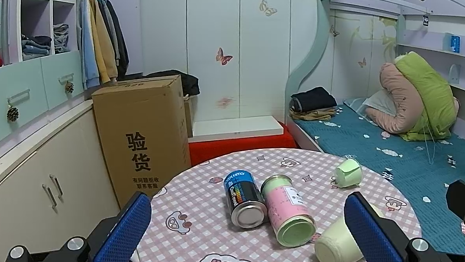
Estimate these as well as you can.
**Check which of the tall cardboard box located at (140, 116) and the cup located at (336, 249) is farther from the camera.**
the tall cardboard box

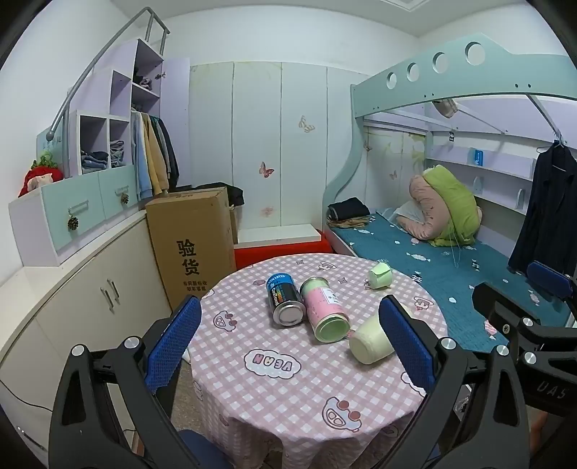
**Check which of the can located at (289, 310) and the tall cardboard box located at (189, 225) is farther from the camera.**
the tall cardboard box

